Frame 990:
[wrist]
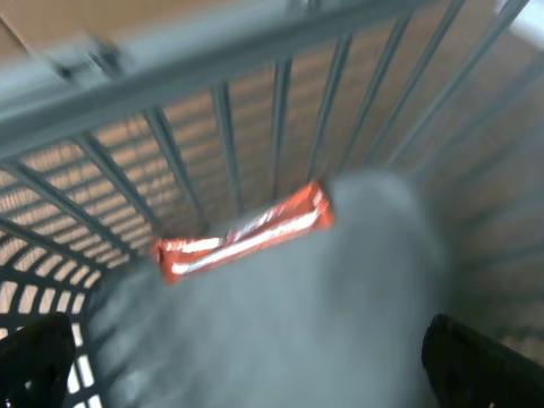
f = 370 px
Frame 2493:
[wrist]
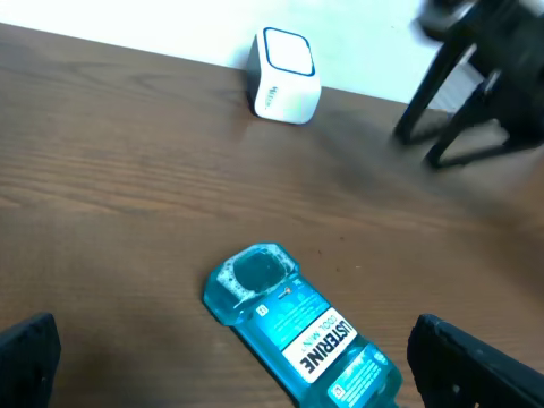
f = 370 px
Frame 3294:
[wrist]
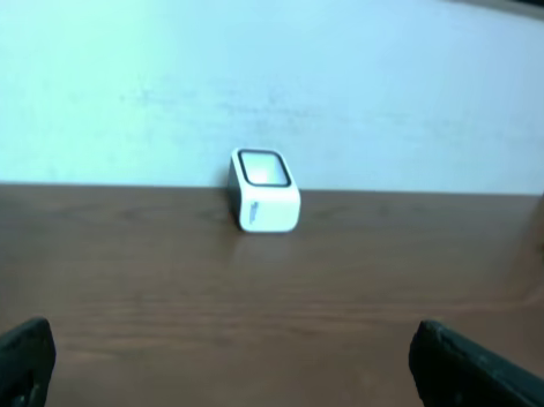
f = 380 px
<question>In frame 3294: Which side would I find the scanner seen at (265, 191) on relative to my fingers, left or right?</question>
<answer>I'd say right.</answer>
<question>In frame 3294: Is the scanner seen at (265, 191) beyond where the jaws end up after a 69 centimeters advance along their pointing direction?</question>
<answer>No.</answer>
